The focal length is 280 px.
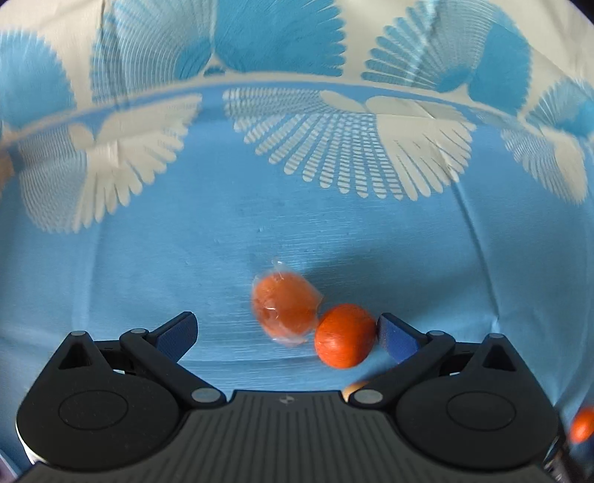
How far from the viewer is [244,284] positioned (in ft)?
0.603

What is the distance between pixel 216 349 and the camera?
6.55 inches

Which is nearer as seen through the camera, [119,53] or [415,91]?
[119,53]

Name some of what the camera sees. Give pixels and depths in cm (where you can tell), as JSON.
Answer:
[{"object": "small pale fruit", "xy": [353, 386]}, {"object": "bare smooth orange fruit", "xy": [345, 336], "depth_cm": 13.9}]

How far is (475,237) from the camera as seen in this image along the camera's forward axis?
0.644 ft

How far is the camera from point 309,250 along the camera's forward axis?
19.3cm

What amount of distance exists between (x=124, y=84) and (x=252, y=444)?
0.325 meters

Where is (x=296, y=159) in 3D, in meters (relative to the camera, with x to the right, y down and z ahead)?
(0.006, -0.075, 0.225)

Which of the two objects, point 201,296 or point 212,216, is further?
point 212,216

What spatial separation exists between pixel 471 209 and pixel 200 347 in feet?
0.807

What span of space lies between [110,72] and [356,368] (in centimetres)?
35.4

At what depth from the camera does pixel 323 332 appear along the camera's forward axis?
143mm

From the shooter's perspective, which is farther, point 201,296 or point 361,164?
point 361,164

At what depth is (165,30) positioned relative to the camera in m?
0.184

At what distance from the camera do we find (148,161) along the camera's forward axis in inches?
8.94

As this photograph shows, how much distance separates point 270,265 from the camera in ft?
0.620

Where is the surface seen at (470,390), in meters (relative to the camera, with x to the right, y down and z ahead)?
(0.047, 0.037, 0.054)

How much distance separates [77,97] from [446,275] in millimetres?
412
